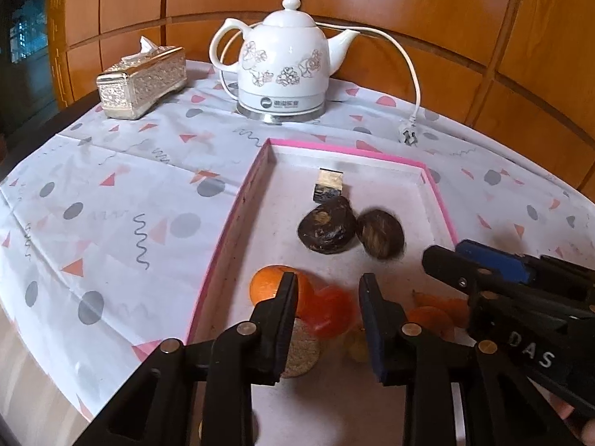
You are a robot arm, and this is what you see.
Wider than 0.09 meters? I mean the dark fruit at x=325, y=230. no
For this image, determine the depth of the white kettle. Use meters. around 0.308 meters
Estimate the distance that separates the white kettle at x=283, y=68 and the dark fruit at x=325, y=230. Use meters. around 0.247 meters
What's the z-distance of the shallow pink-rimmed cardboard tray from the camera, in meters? around 0.120 meters
